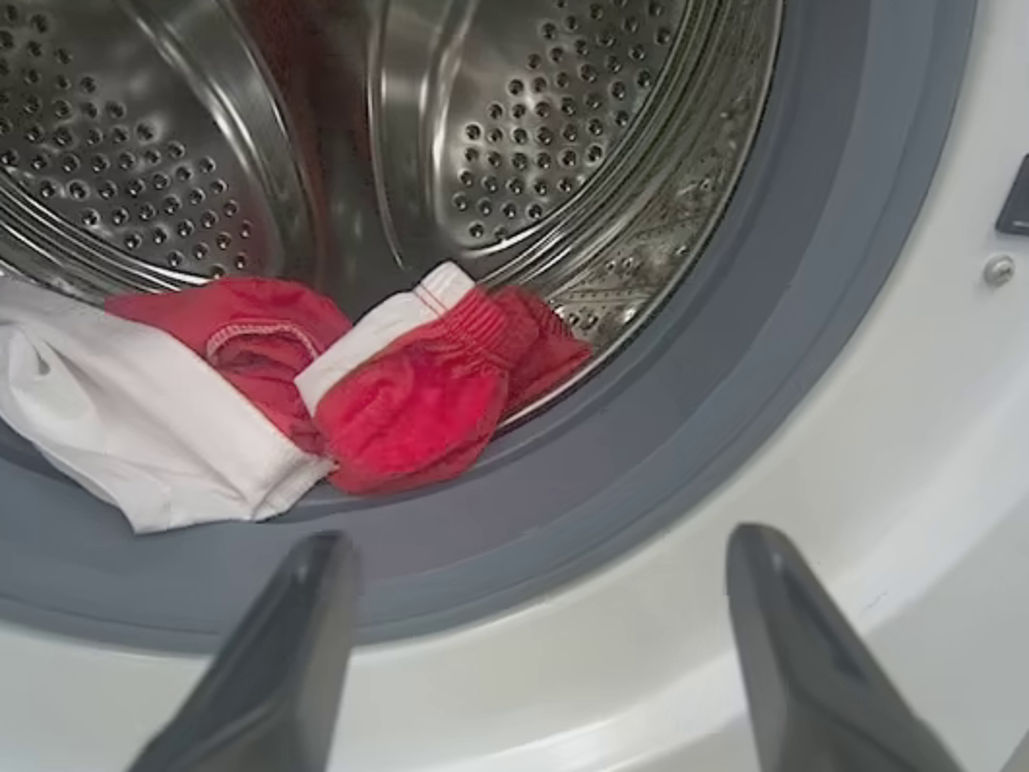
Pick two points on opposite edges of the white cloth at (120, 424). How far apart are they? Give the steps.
Actual span ≈ 5.8 cm
Endpoints: (77, 478), (184, 347)
Apparent span = sqrt((184 - 77)^2 + (478 - 347)^2) = 169 px
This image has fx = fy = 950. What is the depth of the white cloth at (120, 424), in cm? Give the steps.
Depth = focal length * actual span / apparent span = 950 * 5.8 / 169 = 32.6 cm
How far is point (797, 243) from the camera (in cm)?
26.4
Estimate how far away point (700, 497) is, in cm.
30.9
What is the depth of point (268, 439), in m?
0.336
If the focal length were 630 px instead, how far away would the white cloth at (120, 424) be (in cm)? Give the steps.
Depth = focal length * actual span / apparent span = 630 * 5.8 / 169 = 21.6 cm
